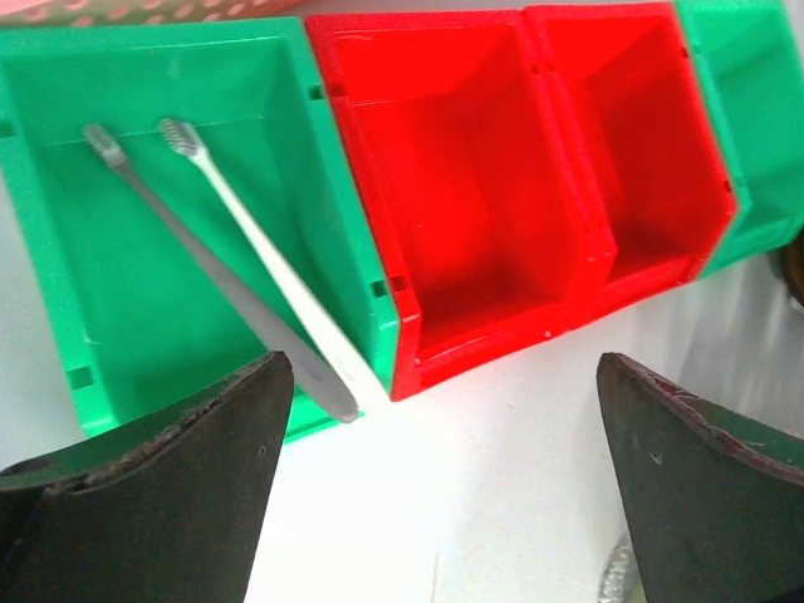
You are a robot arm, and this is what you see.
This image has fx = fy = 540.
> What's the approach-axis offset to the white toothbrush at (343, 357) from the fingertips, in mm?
About 58 millimetres, forward only.
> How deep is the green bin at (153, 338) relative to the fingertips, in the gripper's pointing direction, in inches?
Something like 2.9 inches.
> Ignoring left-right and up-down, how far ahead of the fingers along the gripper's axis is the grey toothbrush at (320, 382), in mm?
48 millimetres in the pointing direction.
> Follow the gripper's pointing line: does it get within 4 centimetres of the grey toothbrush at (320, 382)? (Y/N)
N.
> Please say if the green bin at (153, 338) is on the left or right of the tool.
Left, as far as I can tell.
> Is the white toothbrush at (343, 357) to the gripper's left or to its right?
From what I can see, left.
